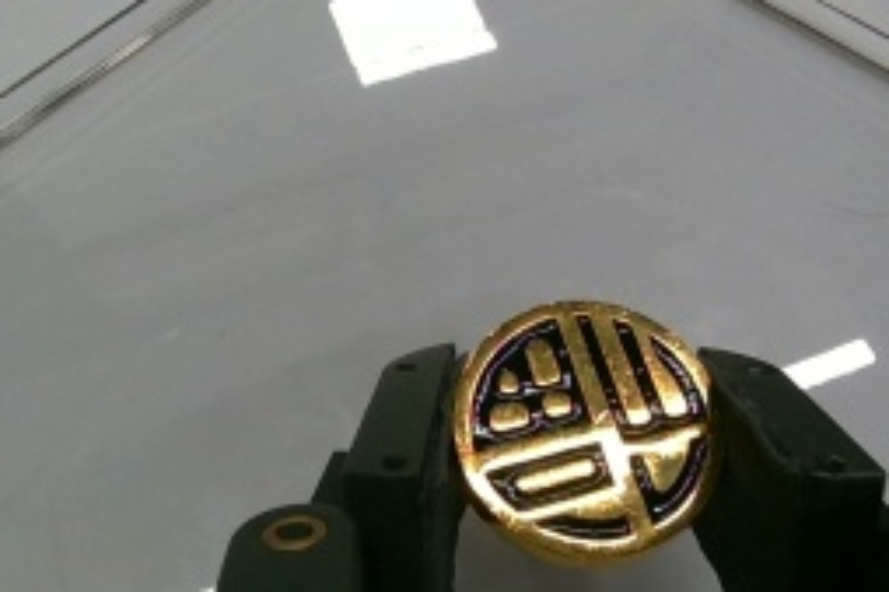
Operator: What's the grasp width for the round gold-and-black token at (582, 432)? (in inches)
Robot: approximately 1.1 inches
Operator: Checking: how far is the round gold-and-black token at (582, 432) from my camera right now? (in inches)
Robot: approximately 3.1 inches
